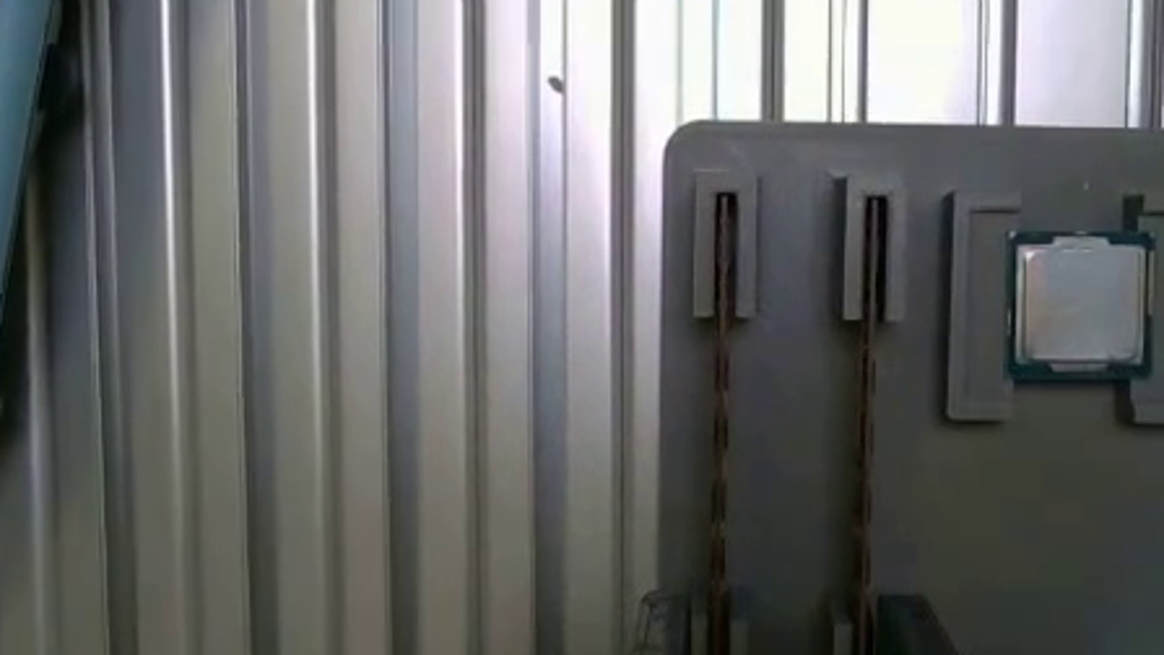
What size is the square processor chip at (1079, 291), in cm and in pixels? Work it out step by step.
Real size ≈ 3.6 cm
Edges: (1079, 235), (1079, 378)
Apparent size = 378 − 235 = 143 px
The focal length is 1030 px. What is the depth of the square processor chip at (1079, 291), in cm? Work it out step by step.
Distance = focal length × real size ÷ apparent size = 1030 × 3.6 ÷ 143 = 25.9 cm
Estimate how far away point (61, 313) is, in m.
0.28
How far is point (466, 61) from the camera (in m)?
0.27
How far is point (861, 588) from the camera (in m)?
0.27
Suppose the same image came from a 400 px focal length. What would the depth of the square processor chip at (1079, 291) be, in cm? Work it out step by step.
Distance = focal length × real size ÷ apparent size = 400 × 3.6 ÷ 143 = 10.1 cm
